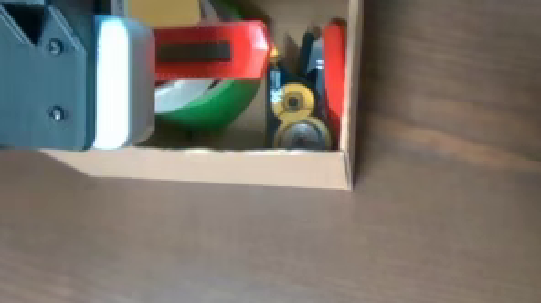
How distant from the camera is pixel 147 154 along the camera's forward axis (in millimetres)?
355

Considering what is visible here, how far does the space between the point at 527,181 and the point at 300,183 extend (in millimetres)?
162

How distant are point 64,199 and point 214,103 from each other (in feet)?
0.45

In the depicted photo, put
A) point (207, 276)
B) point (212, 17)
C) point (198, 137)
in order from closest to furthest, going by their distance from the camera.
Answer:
point (212, 17), point (207, 276), point (198, 137)

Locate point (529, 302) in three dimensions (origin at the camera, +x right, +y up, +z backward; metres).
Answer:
(0.177, -0.103, -0.380)

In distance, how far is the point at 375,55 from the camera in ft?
1.47

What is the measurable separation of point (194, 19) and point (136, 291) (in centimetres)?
19.1

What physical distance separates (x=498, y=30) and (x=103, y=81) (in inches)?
13.39

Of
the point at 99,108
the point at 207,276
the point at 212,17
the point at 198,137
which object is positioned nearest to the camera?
the point at 99,108

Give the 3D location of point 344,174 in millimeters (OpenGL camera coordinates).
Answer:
(48, -15, -374)

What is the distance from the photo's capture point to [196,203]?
43.8 cm

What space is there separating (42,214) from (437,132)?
292 mm

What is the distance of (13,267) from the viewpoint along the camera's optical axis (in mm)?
446

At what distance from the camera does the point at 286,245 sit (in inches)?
16.50

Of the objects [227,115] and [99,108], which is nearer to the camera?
[99,108]

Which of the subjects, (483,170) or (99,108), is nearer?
(99,108)

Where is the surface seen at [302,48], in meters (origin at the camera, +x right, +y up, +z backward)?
(0.025, 0.074, -0.439)

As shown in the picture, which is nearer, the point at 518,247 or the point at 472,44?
the point at 518,247

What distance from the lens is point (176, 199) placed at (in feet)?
1.45

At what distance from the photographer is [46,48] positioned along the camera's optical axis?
0.19m

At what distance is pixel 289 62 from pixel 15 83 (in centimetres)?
27.7

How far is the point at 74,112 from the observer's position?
0.19 m

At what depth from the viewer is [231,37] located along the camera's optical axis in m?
0.27
